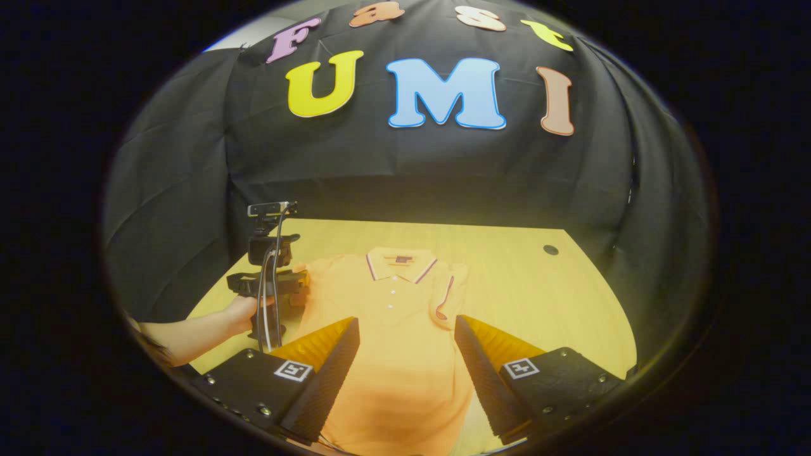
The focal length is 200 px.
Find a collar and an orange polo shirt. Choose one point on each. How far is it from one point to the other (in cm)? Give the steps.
Collar: pixel (393, 261), depth ≈ 49.1 cm
Orange polo shirt: pixel (412, 333), depth ≈ 31.3 cm
Offset across the image ≈ 12.6 cm
Depth offset = 49.1 - 31.3 = 17.8 cm
Total distance = sqrt(offset across the image^2 + depth offset^2) = sqrt(12.6^2 + 17.8^2) = 21.8 cm
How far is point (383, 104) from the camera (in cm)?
50.5
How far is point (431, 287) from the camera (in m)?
0.414
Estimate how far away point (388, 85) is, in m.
0.466
